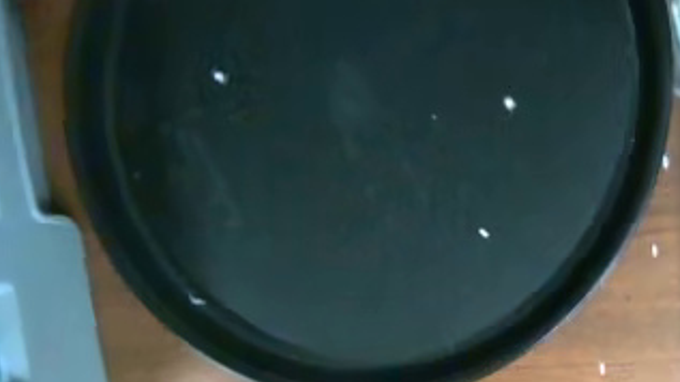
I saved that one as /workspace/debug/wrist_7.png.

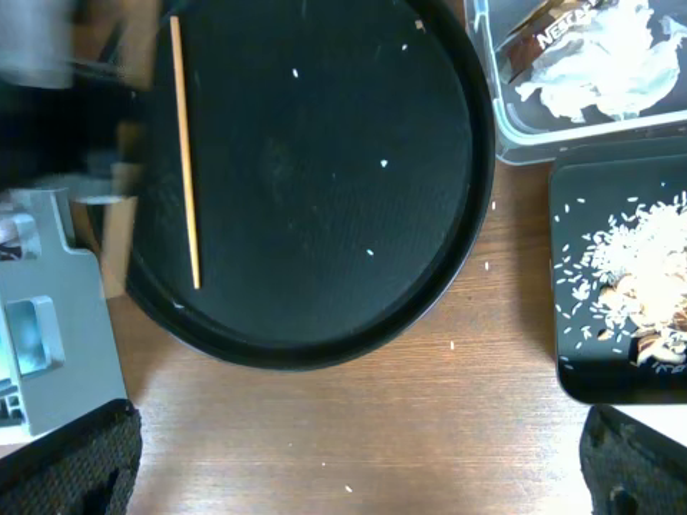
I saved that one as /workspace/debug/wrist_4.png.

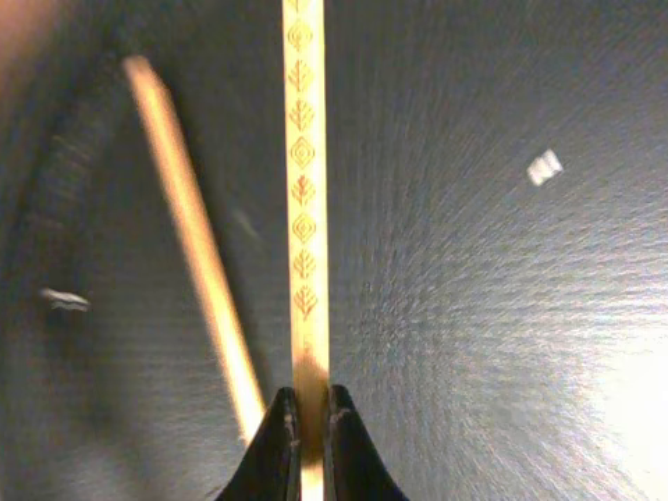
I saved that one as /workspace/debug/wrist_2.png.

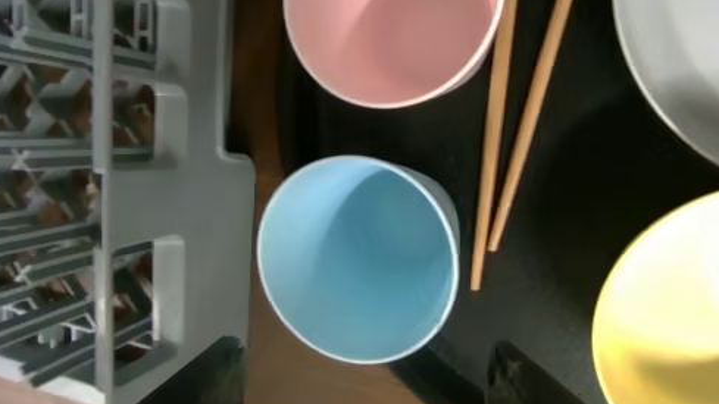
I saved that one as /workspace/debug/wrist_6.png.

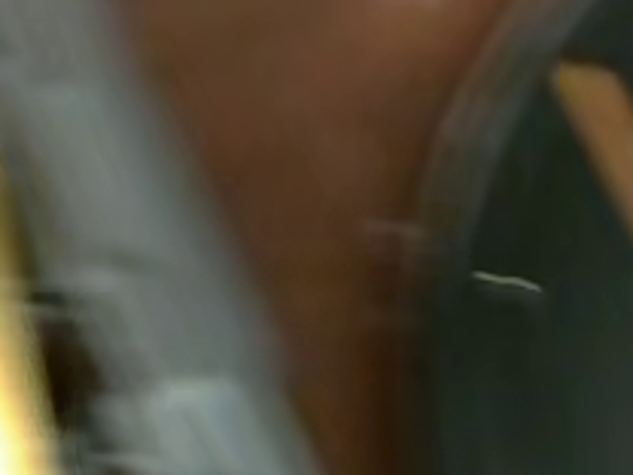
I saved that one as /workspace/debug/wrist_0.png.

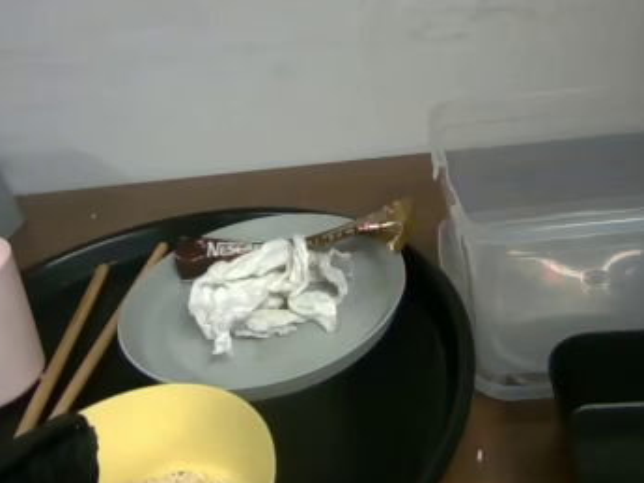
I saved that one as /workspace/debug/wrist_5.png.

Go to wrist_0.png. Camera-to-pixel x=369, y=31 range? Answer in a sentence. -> Pixel x=369, y=31 sits about 34.4 centimeters away.
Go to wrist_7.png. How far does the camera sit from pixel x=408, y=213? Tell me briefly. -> 41.3 centimeters or so.
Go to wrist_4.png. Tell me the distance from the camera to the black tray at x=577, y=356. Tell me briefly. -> About 36.4 centimeters.
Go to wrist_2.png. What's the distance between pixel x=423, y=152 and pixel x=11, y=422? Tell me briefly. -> Somewhere around 18.3 centimeters.
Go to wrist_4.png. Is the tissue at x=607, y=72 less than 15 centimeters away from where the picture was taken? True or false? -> False
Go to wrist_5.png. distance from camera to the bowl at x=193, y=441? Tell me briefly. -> 29.5 centimeters, roughly.
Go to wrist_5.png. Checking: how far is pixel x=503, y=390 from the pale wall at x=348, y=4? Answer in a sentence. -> That's roughly 39.1 centimeters.
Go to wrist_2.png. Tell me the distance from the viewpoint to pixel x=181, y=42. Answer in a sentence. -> Pixel x=181, y=42 sits about 15.3 centimeters away.
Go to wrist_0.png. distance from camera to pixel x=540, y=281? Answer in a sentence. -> It's roughly 31.8 centimeters from the lens.
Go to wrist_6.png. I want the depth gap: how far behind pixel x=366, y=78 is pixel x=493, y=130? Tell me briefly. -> 3.4 centimeters.
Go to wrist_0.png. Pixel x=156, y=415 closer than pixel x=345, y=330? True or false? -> True
